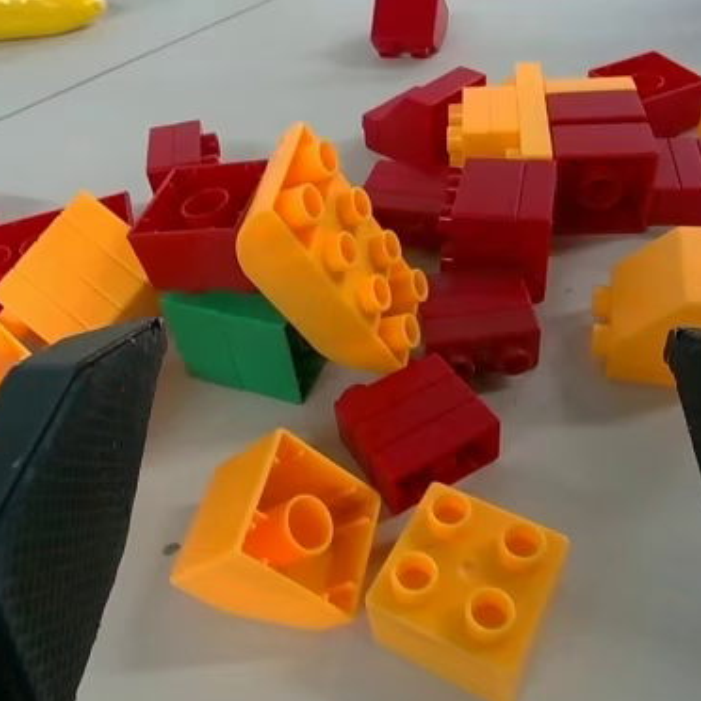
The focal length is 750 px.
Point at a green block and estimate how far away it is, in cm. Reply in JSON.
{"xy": [234, 340], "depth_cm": 19.5}
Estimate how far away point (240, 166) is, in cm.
20.6
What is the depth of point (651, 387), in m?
0.19
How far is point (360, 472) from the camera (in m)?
0.18
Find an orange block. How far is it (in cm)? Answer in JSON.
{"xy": [276, 551], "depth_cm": 14.8}
